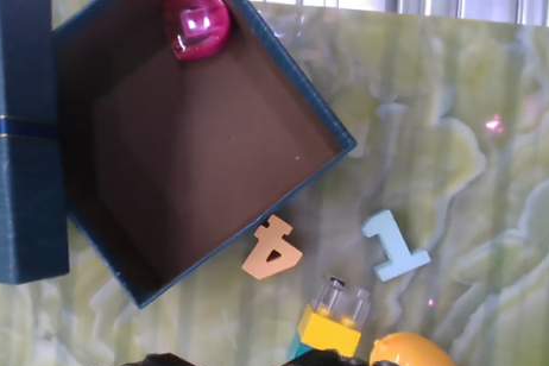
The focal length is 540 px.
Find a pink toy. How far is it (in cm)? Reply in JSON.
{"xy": [197, 27], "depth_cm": 33.1}
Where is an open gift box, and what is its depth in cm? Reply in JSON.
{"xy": [335, 125], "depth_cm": 27.7}
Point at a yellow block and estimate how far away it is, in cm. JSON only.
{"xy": [334, 323], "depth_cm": 32.0}
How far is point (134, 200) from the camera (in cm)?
35.2
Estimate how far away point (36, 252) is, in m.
0.266
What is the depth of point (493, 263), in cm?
34.7
